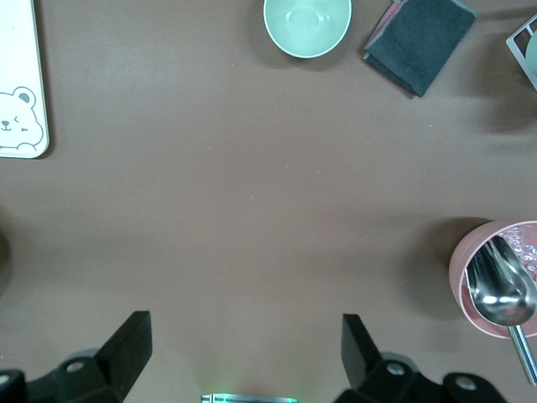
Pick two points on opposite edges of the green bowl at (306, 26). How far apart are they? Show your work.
True span ≈ 11.4 cm
Edges: (266, 29), (347, 29)
Span in pixels = 347 − 266 = 81 px
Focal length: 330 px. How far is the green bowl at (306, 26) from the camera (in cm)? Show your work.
Depth = focal length × true span ÷ span in pixels = 330 × 11.4 ÷ 81 = 46.4 cm
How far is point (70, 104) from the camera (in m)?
0.515
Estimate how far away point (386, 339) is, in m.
0.614
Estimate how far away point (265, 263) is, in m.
0.578
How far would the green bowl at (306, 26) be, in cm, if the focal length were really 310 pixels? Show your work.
Depth = focal length × true span ÷ span in pixels = 310 × 11.4 ÷ 81 = 43.6 cm
